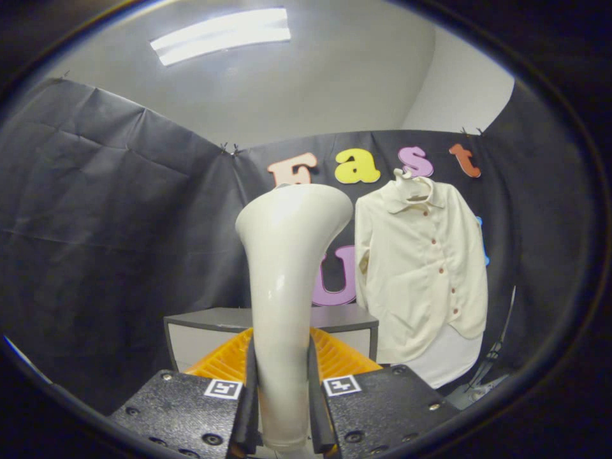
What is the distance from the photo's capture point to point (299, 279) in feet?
0.375

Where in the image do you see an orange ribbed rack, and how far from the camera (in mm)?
(227, 360), 83 mm

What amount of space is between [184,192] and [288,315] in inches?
33.42

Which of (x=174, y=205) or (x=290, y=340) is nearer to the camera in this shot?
(x=290, y=340)

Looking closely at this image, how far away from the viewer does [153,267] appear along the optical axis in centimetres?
56.1

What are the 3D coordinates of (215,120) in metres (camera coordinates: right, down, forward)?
(-0.757, -1.117, 1.481)

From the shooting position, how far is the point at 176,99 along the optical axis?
1.147m

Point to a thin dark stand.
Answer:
(492, 357)

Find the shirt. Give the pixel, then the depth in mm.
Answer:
(420, 268), 500 mm

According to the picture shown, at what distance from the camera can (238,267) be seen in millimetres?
826

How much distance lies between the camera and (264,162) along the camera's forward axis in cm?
107.1

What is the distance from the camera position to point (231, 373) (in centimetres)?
7.2

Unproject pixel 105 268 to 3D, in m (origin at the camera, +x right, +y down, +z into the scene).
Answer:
(-0.572, 0.124, 0.380)

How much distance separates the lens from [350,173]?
984 mm

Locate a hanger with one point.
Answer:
(411, 182)

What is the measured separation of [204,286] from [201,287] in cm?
1.4

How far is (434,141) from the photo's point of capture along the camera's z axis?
1030mm

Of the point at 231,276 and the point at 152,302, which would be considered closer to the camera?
the point at 152,302

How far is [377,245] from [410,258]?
104 mm

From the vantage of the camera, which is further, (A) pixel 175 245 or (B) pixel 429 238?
(A) pixel 175 245

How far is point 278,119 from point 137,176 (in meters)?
1.485

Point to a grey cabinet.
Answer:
(203,329)

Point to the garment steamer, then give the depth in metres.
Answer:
[285,280], 0.112 metres
